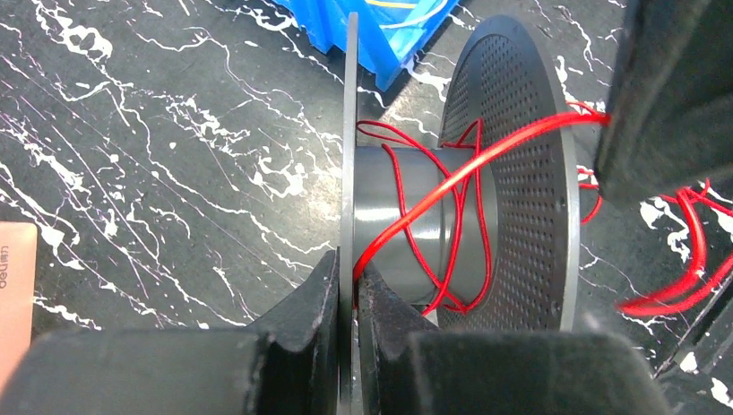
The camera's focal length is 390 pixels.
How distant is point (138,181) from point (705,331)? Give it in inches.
Around 18.2 inches
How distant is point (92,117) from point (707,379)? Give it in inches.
Around 20.8 inches
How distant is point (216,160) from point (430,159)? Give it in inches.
Around 7.7 inches
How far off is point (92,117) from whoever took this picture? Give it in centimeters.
Around 30.4 centimeters
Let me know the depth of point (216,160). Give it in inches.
Around 12.0 inches
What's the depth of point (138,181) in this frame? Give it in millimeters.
Around 303 millimeters
